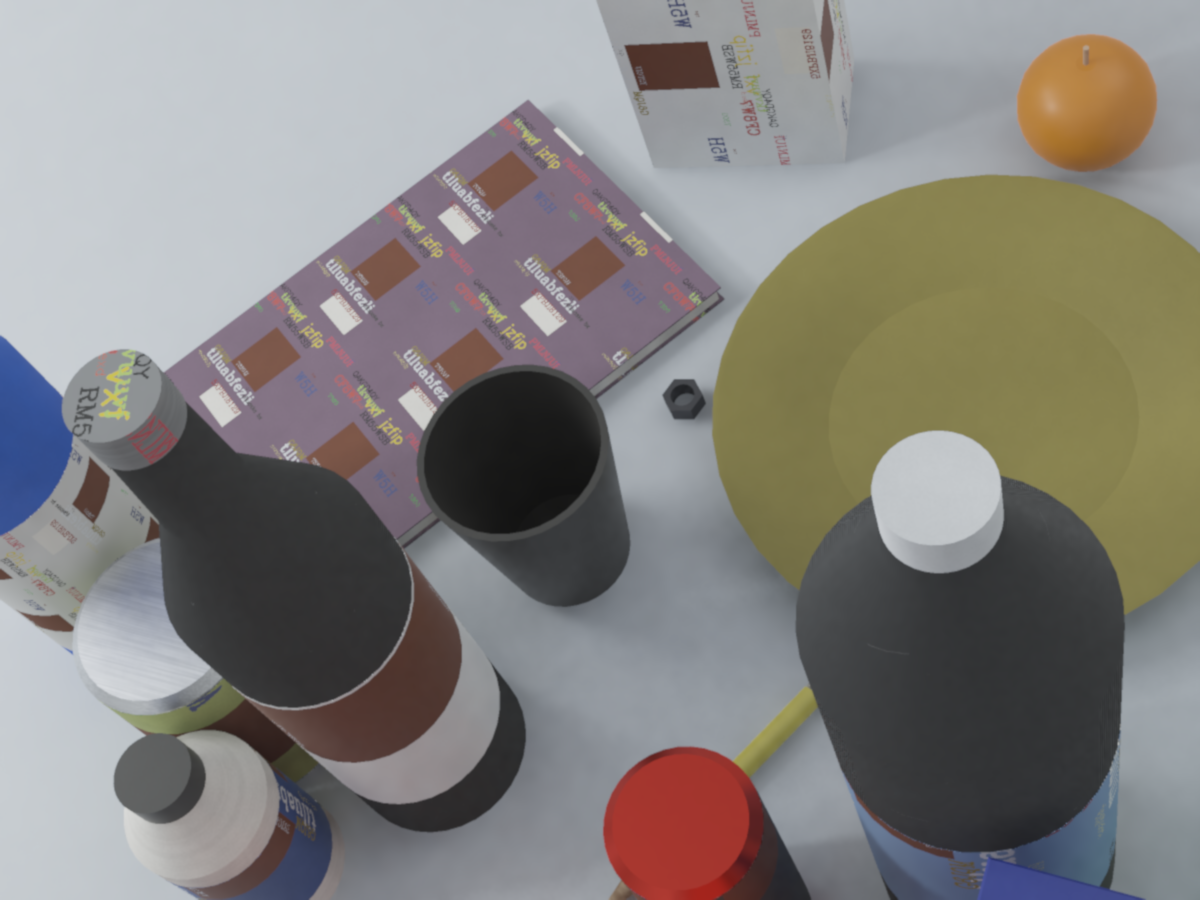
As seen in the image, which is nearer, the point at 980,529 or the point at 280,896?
the point at 980,529

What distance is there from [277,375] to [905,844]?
1.381 feet

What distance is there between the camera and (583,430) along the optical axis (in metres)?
0.76

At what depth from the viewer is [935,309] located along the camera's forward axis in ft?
2.66

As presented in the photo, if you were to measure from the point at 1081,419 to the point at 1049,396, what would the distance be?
0.056 feet

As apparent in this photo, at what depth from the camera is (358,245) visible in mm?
892

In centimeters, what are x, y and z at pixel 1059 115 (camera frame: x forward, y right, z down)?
(79.1, 19.8, -14.4)

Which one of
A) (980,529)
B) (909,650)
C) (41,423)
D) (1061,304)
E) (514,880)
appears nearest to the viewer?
(980,529)

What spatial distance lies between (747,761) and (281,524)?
0.24 meters

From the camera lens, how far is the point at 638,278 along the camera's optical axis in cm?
84.5

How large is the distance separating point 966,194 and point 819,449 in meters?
0.14

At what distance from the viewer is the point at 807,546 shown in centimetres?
75.8

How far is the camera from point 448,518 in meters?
0.71

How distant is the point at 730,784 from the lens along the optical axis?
595 mm

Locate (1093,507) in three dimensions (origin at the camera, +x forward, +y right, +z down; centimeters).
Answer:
(74.9, 20.1, 2.3)

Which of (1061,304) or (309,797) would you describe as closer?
(309,797)

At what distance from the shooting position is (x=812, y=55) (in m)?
0.80
